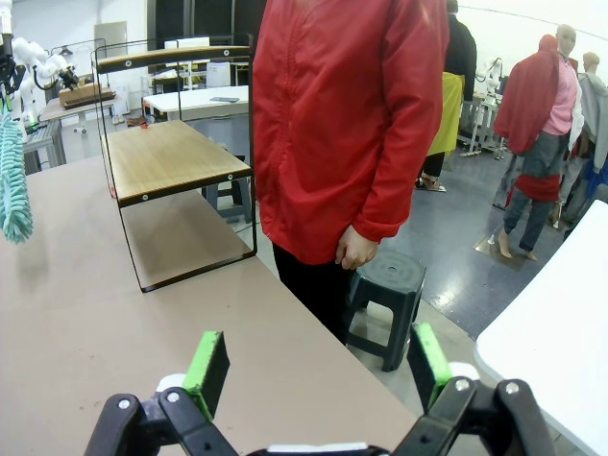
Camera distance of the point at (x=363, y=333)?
approx. 58.8 in
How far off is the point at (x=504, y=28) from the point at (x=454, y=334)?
approx. 217.2 in
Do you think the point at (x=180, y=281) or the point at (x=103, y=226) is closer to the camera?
the point at (x=180, y=281)
